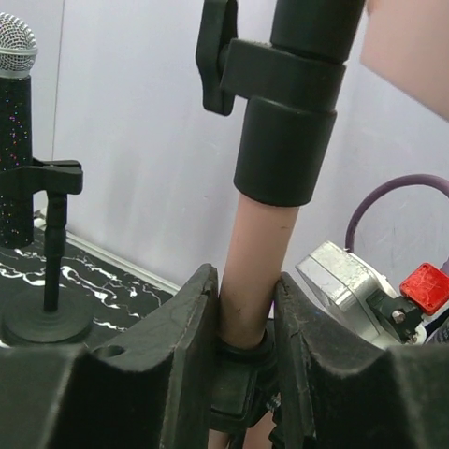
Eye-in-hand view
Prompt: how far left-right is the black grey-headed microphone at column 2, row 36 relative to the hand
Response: 212 millimetres to the left, roughly.

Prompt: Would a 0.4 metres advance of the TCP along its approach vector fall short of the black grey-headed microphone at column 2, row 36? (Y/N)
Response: N.

